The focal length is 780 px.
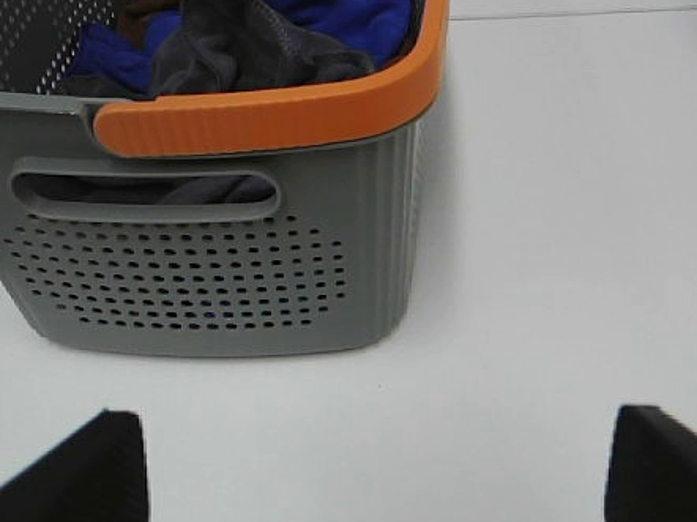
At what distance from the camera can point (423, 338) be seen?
1.525ft

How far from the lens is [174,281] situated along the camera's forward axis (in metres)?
0.400

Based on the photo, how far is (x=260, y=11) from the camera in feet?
1.518

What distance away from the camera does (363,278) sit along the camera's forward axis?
40.3 cm

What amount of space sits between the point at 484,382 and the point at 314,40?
10.32 inches

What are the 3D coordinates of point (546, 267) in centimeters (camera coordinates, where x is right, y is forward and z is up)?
(12.8, 49.9, -0.4)

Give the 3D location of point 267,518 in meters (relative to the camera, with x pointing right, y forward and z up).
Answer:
(-0.040, 0.393, -0.129)

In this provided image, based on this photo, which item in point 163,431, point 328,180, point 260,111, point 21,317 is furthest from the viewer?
point 21,317

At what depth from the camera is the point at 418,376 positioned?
44.6cm

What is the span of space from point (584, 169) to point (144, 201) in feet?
1.064

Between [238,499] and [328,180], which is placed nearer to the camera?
[328,180]

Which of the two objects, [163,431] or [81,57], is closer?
[163,431]

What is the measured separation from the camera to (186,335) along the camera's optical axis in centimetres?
43.8

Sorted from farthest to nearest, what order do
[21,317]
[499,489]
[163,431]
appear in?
[21,317] → [163,431] → [499,489]

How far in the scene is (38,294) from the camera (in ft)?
1.404

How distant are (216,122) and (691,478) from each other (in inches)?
9.82

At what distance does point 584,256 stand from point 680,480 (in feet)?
1.393

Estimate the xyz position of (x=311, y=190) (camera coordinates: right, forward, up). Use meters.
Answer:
(-0.017, 0.348, 0.032)

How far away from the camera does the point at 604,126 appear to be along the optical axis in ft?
1.957

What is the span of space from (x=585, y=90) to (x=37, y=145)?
17.68 inches

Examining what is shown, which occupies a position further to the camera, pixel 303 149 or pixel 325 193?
pixel 325 193

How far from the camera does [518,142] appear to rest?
58.8cm

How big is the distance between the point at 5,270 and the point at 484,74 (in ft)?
1.349
